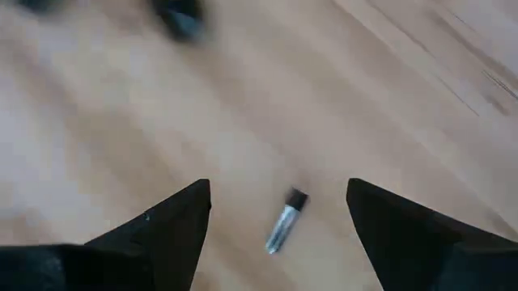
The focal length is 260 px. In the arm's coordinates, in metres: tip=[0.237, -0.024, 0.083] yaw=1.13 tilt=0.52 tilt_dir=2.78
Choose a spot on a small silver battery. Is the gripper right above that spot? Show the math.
Small silver battery: at (282, 220)
Going straight down, the gripper lands at: (276, 188)
Error right in the picture ~ 0.004 m
Error up in the picture ~ -0.023 m
Picture right, in the arm's axes = (cos(yaw), sin(yaw)) = (cos(1.13), sin(1.13)) = (0.427, 0.904)
Picture up, in the arm's axes = (-sin(yaw), cos(yaw)) = (-0.904, 0.427)
Move = error right * picture right + error up * picture up = 0.004 * (0.427, 0.904) + (-0.023) * (-0.904, 0.427) = (0.023, -0.006) m
Target = tip + move = (0.237, -0.024) + (0.023, -0.006) = (0.260, -0.030) m
Length of the move = sqrt(0.023**2 + (-0.006)**2) = 0.024 m
Lined up (within 0.02 m)? 0.024 >= 0.02, so no
